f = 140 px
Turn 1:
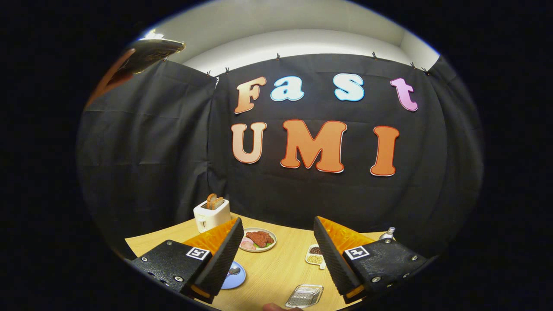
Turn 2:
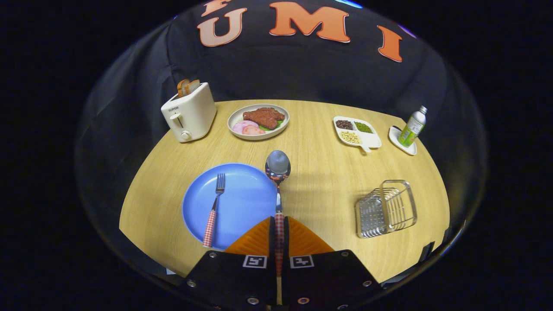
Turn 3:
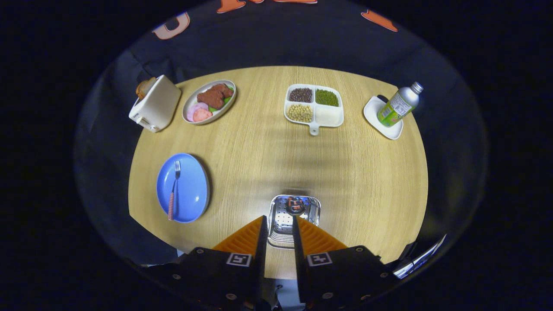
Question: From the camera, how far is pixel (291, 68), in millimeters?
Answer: 417

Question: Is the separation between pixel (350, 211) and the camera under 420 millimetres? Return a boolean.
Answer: true

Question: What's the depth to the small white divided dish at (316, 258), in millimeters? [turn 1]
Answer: 422

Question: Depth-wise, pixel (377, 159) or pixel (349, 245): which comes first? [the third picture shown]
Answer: pixel (349, 245)

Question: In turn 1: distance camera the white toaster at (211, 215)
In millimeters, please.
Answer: 517

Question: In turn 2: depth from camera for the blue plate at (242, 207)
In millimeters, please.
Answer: 259

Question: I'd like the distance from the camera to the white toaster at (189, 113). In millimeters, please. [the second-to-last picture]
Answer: 320

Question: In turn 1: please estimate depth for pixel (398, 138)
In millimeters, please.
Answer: 557

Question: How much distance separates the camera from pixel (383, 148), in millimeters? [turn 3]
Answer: 294

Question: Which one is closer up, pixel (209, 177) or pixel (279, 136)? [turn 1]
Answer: pixel (279, 136)

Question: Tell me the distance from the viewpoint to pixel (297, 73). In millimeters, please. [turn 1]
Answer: 753

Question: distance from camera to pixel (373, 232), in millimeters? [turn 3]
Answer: 239

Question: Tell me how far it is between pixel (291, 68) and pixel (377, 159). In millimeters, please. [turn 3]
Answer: 454

